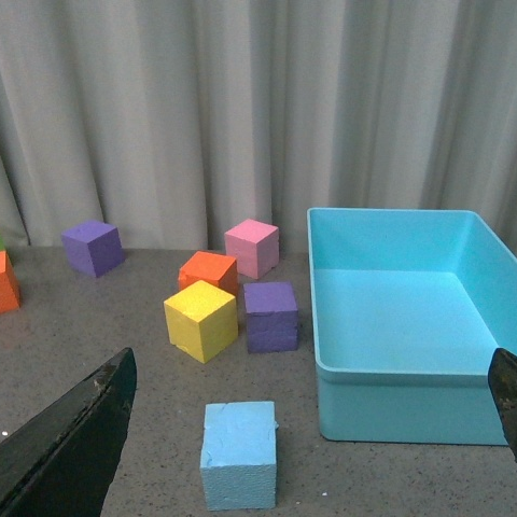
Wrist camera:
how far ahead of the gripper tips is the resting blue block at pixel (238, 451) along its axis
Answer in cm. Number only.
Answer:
13.4
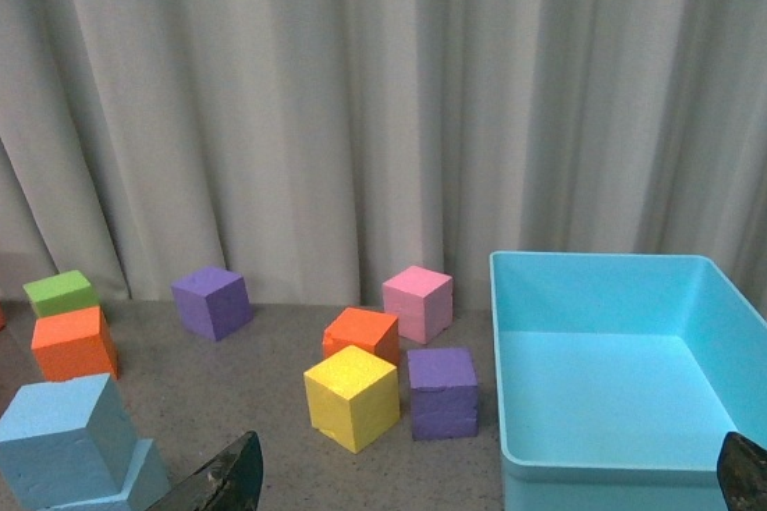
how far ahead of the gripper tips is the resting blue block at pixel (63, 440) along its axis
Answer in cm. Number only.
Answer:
17.6
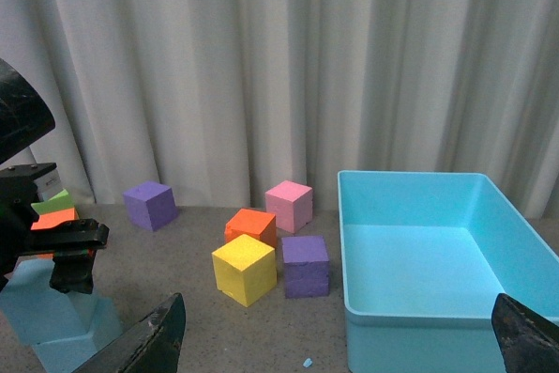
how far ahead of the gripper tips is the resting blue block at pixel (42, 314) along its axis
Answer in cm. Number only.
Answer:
17.2
